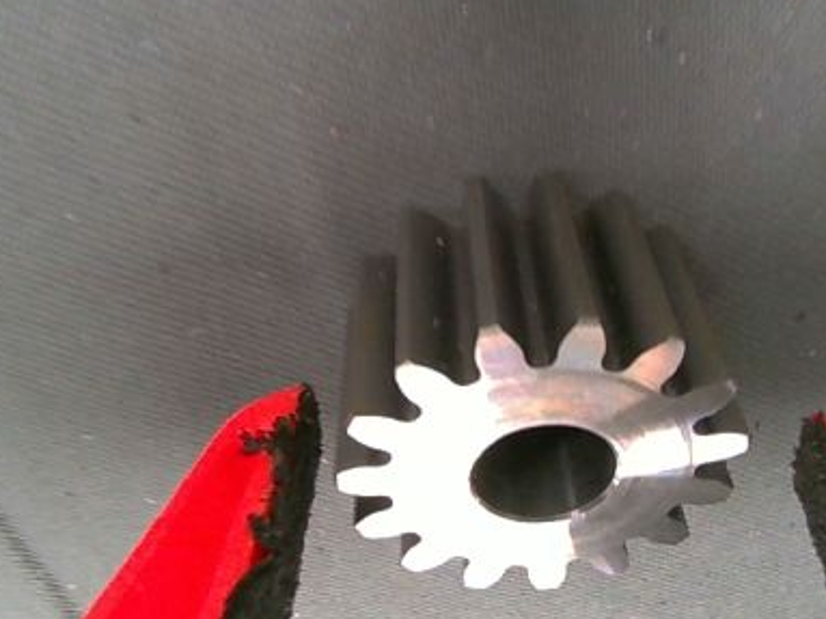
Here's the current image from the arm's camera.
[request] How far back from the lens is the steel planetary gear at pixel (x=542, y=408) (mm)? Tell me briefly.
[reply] The steel planetary gear at pixel (x=542, y=408) lies at roughly 80mm from the camera.
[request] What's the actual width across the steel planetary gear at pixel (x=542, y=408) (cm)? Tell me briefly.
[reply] The steel planetary gear at pixel (x=542, y=408) measures 3.8cm across.
